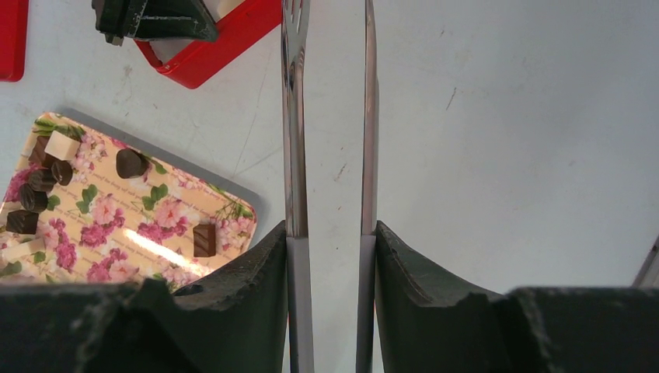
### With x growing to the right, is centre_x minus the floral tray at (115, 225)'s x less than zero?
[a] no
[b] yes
a

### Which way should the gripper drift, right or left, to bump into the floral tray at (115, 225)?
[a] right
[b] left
b

